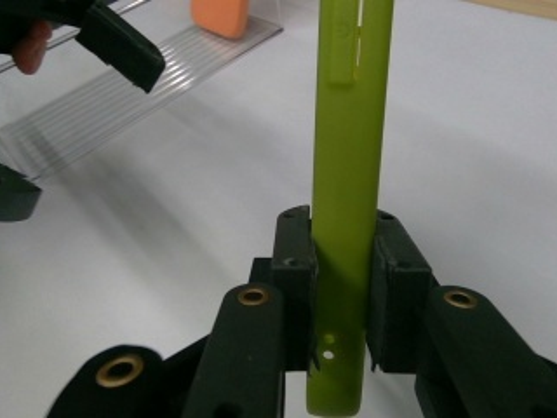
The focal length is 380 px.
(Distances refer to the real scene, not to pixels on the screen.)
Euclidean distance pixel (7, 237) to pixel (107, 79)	17.1 cm
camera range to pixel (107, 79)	34.7 cm
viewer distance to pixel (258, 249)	20.1 cm
